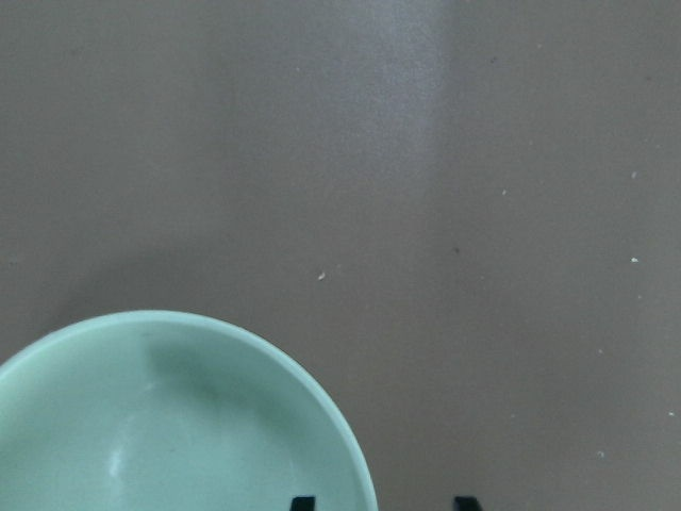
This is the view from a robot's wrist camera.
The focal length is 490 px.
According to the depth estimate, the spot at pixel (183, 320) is 149 mm from the camera.
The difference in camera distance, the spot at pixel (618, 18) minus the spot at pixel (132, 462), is 29 mm.
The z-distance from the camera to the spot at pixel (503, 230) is 209 mm.
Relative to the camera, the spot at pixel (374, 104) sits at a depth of 214 mm.
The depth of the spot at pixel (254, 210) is 208 mm.
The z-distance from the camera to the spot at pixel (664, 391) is 202 mm.
